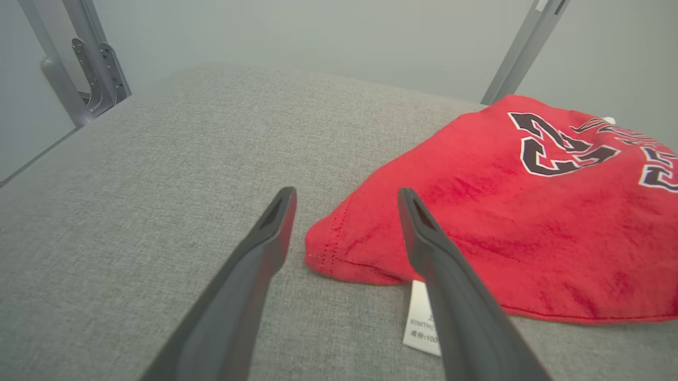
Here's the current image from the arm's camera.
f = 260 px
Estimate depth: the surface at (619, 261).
6.2 inches

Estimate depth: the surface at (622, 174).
7.1 inches

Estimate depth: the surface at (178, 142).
8.3 inches

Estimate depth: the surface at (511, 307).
5.5 inches

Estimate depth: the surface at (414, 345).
4.9 inches

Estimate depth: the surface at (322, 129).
9.6 inches

